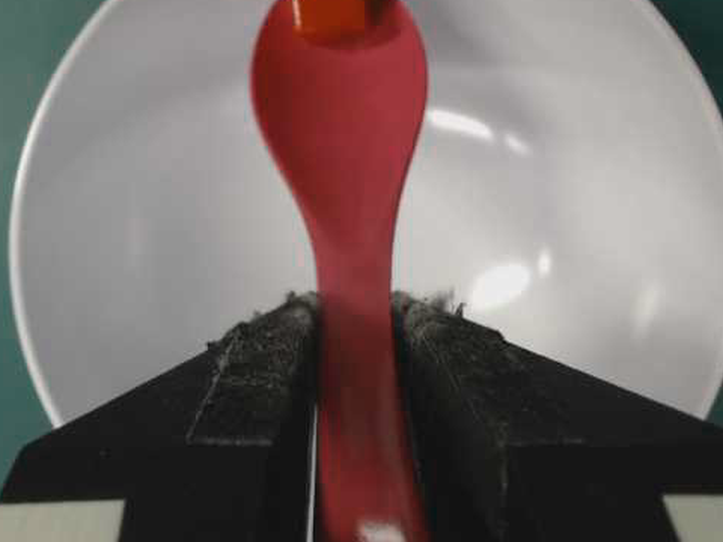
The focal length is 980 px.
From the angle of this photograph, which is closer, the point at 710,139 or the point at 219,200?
the point at 710,139

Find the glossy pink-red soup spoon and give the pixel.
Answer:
[342,130]

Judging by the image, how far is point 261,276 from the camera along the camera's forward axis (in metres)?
0.259

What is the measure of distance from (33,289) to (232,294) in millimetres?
58

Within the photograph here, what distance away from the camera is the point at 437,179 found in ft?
0.849

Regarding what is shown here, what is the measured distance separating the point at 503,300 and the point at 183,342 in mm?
83

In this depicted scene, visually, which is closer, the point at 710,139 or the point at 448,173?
the point at 710,139

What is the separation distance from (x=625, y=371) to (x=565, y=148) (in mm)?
56

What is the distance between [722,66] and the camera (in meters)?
0.261

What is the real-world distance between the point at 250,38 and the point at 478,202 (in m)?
0.072

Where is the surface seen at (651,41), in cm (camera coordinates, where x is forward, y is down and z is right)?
(19.9, -4.6, 5.8)

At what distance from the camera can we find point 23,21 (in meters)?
0.280

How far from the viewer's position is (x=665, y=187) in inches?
8.37

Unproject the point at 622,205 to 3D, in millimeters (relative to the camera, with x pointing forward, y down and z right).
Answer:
(227, -15, 59)

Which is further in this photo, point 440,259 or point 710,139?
point 440,259

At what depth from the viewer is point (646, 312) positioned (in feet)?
0.716

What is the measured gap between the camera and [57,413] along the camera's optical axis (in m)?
0.211

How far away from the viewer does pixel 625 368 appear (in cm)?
22.0
